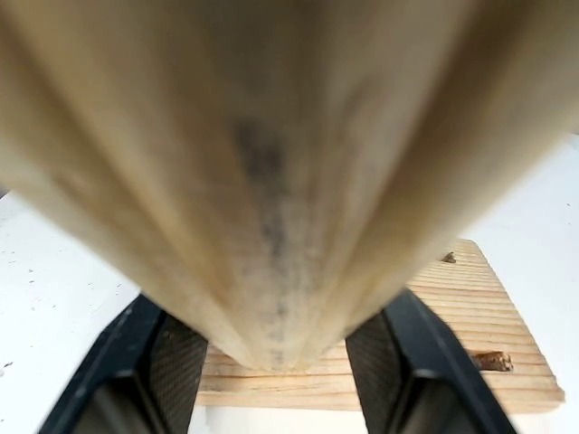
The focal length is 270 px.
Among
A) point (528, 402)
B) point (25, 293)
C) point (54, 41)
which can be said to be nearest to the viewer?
point (54, 41)

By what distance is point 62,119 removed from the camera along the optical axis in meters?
0.042

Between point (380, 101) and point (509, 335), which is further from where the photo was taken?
point (509, 335)

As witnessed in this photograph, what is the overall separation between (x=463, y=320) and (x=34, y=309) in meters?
0.241

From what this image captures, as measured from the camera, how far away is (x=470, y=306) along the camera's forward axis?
145 mm

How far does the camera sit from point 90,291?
17.5 centimetres

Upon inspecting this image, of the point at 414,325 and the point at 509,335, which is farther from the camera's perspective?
the point at 509,335

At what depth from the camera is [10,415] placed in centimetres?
12.4

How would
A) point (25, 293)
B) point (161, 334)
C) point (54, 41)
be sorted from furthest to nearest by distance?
point (25, 293) → point (161, 334) → point (54, 41)

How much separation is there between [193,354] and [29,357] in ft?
0.437

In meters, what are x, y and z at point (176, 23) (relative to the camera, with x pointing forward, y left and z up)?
(0.034, 0.014, 0.026)

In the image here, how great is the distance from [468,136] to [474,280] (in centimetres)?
14.1

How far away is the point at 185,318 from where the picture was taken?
69 millimetres

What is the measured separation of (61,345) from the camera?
5.93 inches

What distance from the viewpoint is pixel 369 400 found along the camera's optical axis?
0.073m

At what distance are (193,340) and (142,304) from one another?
0.059ft

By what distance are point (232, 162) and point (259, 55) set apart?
0.015 m

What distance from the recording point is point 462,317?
140mm

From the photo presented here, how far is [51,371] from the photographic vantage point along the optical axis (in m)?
0.141

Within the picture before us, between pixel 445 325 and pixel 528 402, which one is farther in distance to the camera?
pixel 528 402

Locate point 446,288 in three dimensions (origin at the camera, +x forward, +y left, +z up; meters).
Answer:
(0.151, -0.088, -0.031)

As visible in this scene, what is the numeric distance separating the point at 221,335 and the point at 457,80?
0.074m

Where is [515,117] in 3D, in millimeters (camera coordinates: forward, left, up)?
(47, -40, 20)
